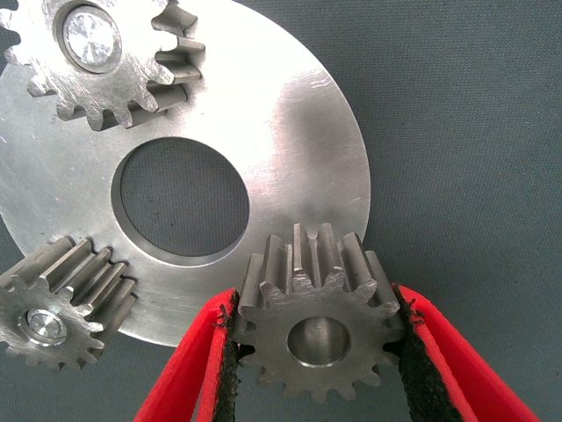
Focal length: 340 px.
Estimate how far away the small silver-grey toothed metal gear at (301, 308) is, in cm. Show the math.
Real size ≈ 3.9 cm
Opposite edges: (241, 297), (403, 328)
Size in the image = √((403 − 241)² + (328 − 297)²) = 165 px
Distance from the camera = focal length × real size ÷ size in the image = 340 × 3.9 ÷ 165 = 8.0 cm
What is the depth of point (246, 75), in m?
0.105
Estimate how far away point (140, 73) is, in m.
0.084
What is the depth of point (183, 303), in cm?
14.4
